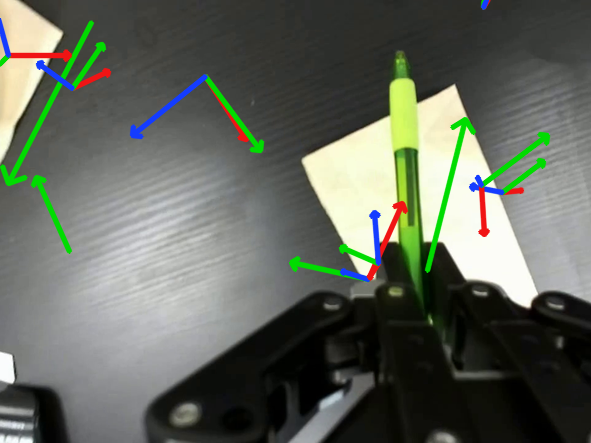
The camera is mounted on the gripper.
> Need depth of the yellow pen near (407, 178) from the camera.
About 16.6 centimeters.
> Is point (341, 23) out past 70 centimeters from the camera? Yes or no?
No.
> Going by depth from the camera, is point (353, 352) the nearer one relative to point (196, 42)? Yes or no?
Yes.
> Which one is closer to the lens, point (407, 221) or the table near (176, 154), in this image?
Point (407, 221).
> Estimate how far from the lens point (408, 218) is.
About 16.3 centimeters.
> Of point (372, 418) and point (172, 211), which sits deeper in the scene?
Point (172, 211).
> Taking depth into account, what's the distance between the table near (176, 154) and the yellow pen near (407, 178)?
About 19.5 centimeters.
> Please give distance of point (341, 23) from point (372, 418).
About 24.2 centimeters.
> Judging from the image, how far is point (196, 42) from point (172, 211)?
About 11.6 centimeters.
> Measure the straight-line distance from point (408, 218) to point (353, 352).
About 6.1 centimeters.
